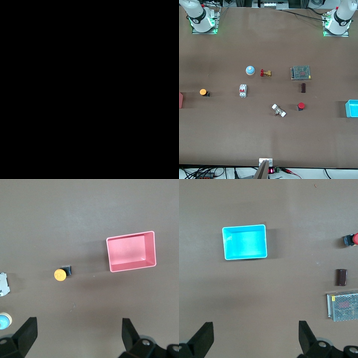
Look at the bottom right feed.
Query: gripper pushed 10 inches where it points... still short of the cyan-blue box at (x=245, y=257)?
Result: yes
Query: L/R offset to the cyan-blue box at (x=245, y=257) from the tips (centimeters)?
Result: Should be 6.4 centimeters left.
